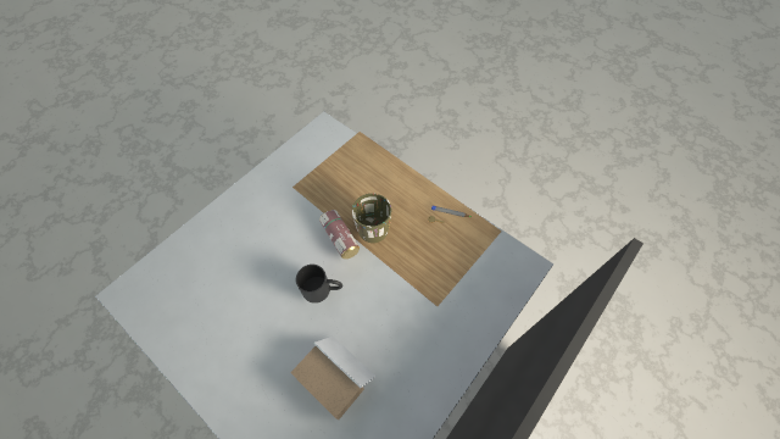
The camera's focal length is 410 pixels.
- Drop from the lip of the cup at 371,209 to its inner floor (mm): 102
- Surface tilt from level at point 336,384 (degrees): 0
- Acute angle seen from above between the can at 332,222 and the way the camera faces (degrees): 31
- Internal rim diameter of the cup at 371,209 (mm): 93
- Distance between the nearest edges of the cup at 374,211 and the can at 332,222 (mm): 18
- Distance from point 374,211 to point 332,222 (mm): 122
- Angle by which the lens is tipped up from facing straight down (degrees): 29
